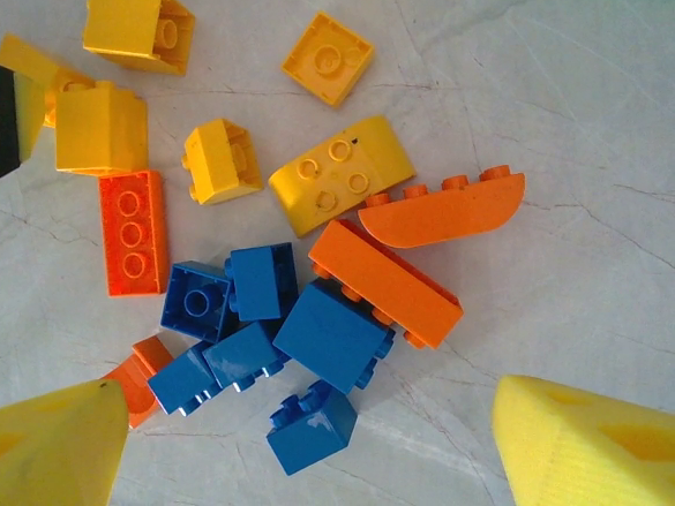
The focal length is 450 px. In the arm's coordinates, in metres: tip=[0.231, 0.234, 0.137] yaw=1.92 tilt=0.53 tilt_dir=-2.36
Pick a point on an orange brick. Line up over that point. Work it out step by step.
Orange brick: at (373, 274)
Spot straight below the gripper: (361, 320)
Gap right in the picture ≈ 0.005 m
Gap up in the picture ≈ 0.019 m
Picture right, in the arm's axes = (cos(yaw), sin(yaw)) = (cos(1.92), sin(1.92)) = (-0.342, 0.940)
Picture up, in the arm's axes = (-sin(yaw), cos(yaw)) = (-0.940, -0.342)
Move = gap right * picture right + gap up * picture up = 0.005 * (-0.342, 0.940) + 0.019 * (-0.940, -0.342) = (-0.020, -0.002) m
Target = tip + move = (0.231, 0.234) + (-0.020, -0.002) = (0.211, 0.232) m
Distance to move = sqrt((-0.020)^2 + (-0.002)^2) = 0.02010 m
Lined up already (within 0.02 m)? 0.02010 >= 0.02, so no
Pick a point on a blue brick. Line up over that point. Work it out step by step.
Blue brick: at (312, 425)
Spot straight below the gripper: (361, 320)
Gap right in the picture ≈ -0.022 m
Gap up in the picture ≈ -0.045 m
Picture right, in the arm's axes = (cos(yaw), sin(yaw)) = (cos(1.92), sin(1.92)) = (-0.342, 0.940)
Picture up, in the arm's axes = (-sin(yaw), cos(yaw)) = (-0.940, -0.342)
Move = gap right * picture right + gap up * picture up = -0.022 * (-0.342, 0.940) + (-0.045) * (-0.940, -0.342) = (0.050, -0.005) m
Target = tip + move = (0.231, 0.234) + (0.050, -0.005) = (0.281, 0.229) m
Distance to move = sqrt(0.050^2 + (-0.005)^2) = 0.050 m
Lined up already (within 0.02 m)? 0.050 >= 0.02, so no
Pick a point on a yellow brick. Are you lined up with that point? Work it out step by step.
Yellow brick: at (137, 27)
Spot straight below the gripper: (361, 320)
Gap right in the picture ≈ -0.101 m
Gap up in the picture ≈ 0.132 m
Picture right, in the arm's axes = (cos(yaw), sin(yaw)) = (cos(1.92), sin(1.92)) = (-0.342, 0.940)
Picture up, in the arm's axes = (-sin(yaw), cos(yaw)) = (-0.940, -0.342)
Move = gap right * picture right + gap up * picture up = -0.101 * (-0.342, 0.940) + 0.132 * (-0.940, -0.342) = (-0.090, -0.140) m
Target = tip + move = (0.231, 0.234) + (-0.090, -0.140) = (0.141, 0.094) m
Distance to move = sqrt((-0.090)^2 + (-0.140)^2) = 0.166 m
Lined up (within 0.02 m)? 0.166 >= 0.02, so no
